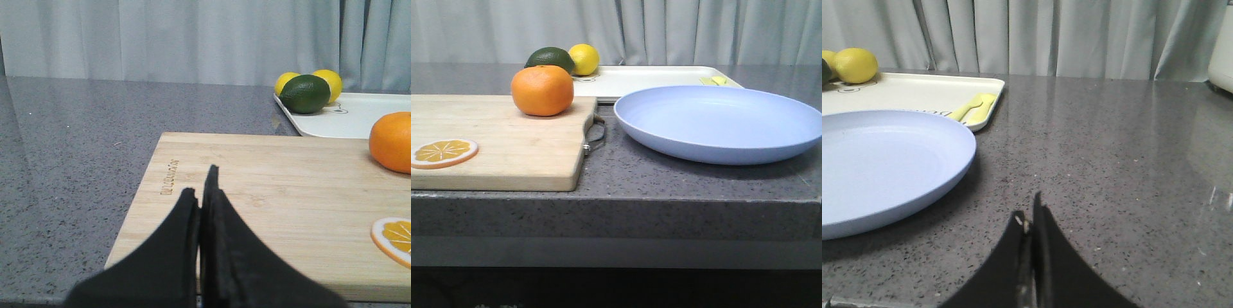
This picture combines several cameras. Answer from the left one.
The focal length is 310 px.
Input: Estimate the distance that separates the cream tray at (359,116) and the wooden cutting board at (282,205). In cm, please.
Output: About 36.5 cm apart.
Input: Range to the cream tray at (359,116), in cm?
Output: Somewhere near 54.8 cm.
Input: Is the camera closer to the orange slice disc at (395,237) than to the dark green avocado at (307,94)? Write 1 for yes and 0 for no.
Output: 1
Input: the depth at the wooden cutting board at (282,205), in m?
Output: 0.259 m or so.
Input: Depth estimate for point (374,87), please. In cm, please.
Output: The camera is 77.7 cm from point (374,87).
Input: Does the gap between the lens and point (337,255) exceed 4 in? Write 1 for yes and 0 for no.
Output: 1
